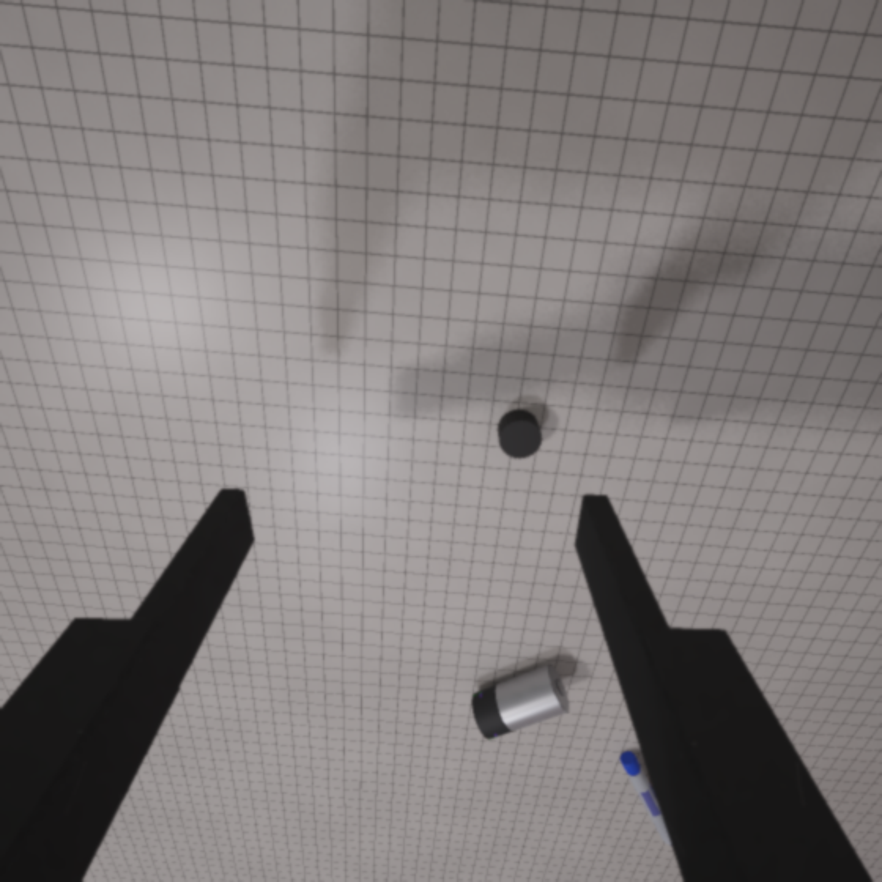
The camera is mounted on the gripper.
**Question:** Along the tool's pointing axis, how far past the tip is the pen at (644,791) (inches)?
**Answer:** approximately 2.0 inches

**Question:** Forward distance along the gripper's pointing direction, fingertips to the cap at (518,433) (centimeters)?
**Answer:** approximately 5.7 centimeters

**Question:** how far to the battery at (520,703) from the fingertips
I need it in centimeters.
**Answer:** approximately 17.4 centimeters

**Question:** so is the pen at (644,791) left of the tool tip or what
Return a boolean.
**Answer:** false

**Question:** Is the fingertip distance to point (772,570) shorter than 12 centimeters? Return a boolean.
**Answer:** false

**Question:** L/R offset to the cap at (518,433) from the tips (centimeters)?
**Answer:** right by 4.1 centimeters

